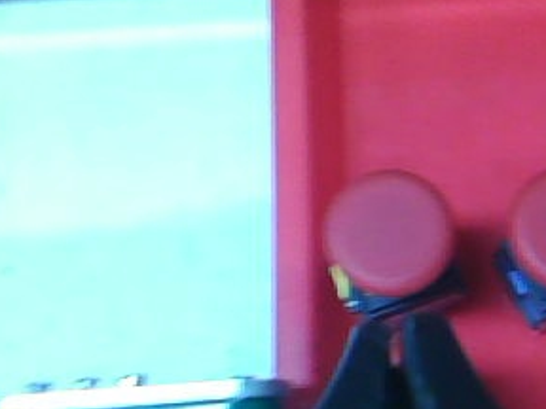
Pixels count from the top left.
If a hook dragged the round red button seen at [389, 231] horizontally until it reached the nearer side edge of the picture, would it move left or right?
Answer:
Right
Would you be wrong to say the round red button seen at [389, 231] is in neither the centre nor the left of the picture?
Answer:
No
